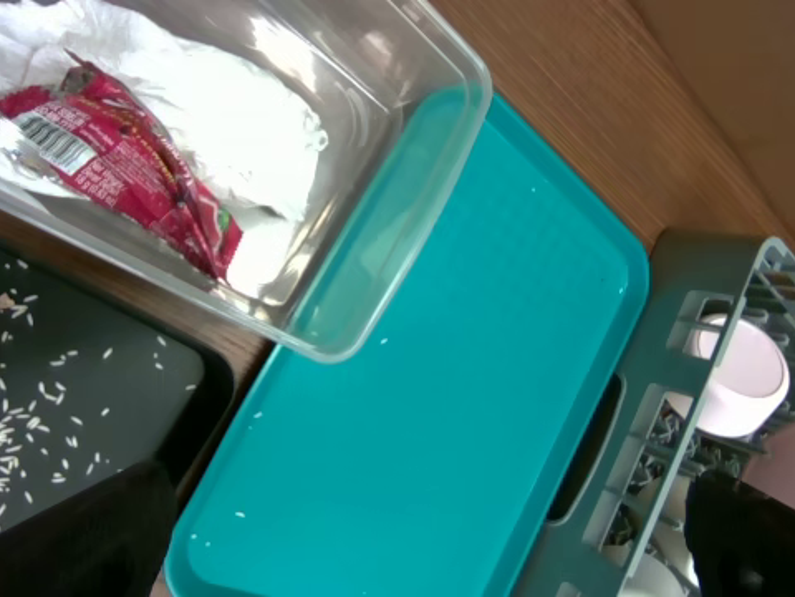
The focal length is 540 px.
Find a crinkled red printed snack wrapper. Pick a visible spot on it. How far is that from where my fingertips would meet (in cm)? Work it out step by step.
Where the fingertips would meet: at (428, 491), depth ≈ 9.5 cm
Crinkled red printed snack wrapper: at (101, 141), depth ≈ 24.8 cm
Ahead = object depth - fingertip depth = 24.8 - 9.5 = 15.3 cm
Right of the fingertips ≈ -15.3 cm
Down from the fingertips ≈ -10.7 cm
Distance = √(ahead² + right² + down²) = √(15.3² + (-15.3)² + (-10.7)²) = 24.1 cm
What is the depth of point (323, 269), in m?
0.354
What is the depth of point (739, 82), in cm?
51.8
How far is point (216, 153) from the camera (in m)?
0.292
